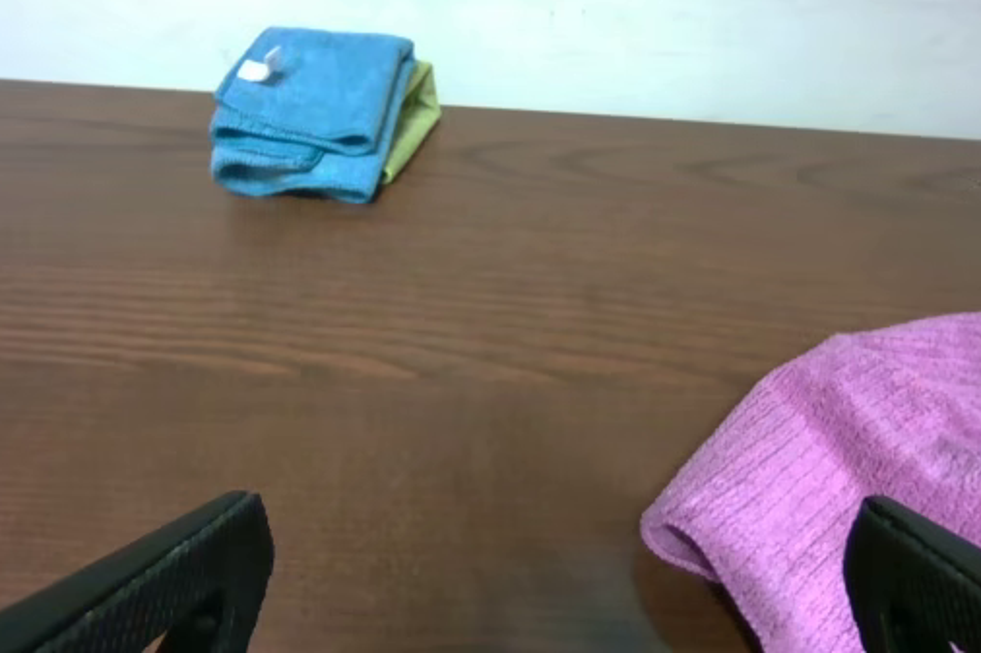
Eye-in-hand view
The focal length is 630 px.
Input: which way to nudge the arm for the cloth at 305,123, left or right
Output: Left
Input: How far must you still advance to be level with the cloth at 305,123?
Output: 374mm
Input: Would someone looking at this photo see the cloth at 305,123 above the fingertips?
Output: Yes
